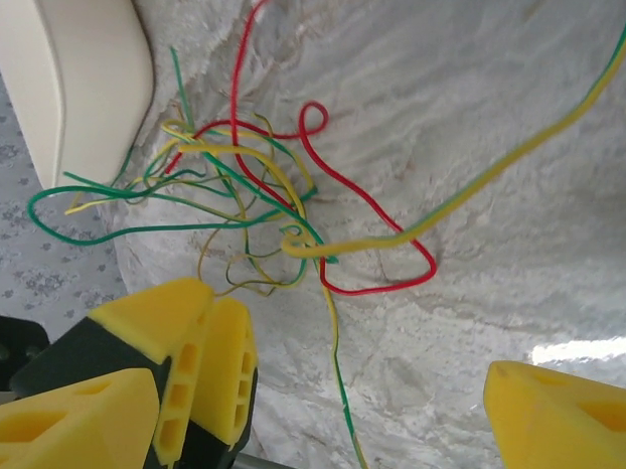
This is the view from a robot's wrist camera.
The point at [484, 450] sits eighteen centimetres from the camera.
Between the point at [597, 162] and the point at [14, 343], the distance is twenty-five centimetres.
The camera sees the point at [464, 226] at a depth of sixteen centimetres.
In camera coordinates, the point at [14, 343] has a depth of eighteen centimetres.
